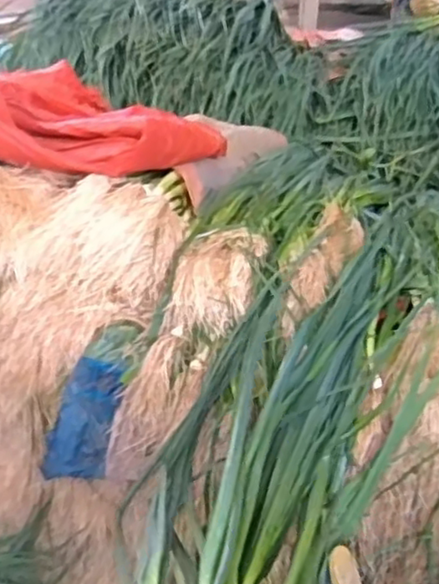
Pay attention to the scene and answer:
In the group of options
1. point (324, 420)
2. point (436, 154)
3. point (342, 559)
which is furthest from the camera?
point (436, 154)

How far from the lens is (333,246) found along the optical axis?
93.5 cm

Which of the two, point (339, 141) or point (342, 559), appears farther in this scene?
point (339, 141)

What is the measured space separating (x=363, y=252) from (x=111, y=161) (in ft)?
1.253

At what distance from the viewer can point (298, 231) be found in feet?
3.068

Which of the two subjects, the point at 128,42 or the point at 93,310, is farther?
the point at 128,42

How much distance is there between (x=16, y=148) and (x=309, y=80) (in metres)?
1.032

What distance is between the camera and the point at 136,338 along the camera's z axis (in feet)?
2.845

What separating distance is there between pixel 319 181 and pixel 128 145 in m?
0.336

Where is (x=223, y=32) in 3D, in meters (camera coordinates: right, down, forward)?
(0.012, -0.661, 1.719)

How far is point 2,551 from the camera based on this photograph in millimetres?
1045

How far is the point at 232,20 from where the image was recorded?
5.757 feet

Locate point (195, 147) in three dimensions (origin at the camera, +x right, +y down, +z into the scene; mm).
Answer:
(-37, -222, 1022)

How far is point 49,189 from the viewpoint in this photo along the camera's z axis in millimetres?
946

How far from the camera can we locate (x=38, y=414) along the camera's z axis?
927 millimetres

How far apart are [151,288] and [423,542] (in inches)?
18.94

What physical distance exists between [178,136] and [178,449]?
18.72 inches

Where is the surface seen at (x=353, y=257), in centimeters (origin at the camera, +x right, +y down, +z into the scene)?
(19.3, -4.8, 92.9)

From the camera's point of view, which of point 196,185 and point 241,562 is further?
point 196,185

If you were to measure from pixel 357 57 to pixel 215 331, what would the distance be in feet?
4.057

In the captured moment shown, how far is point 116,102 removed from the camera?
5.603 feet

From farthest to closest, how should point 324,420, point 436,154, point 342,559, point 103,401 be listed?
point 436,154
point 103,401
point 324,420
point 342,559

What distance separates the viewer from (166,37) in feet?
5.508
